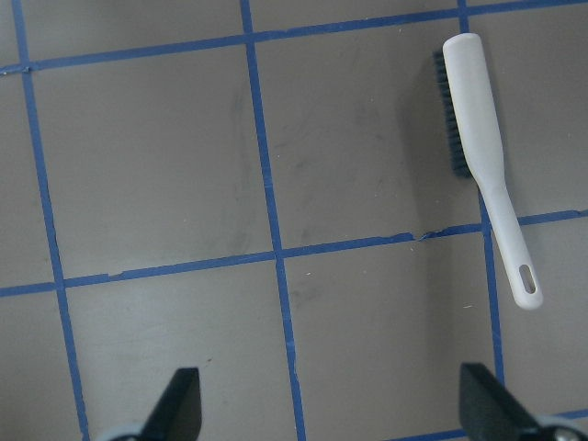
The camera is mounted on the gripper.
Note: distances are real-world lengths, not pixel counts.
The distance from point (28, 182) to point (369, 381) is 443 millimetres.
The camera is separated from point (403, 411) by 495 millimetres.
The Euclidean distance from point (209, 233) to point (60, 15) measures 284 millimetres.
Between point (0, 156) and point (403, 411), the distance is 536 millimetres.
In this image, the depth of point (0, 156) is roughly 461 millimetres.
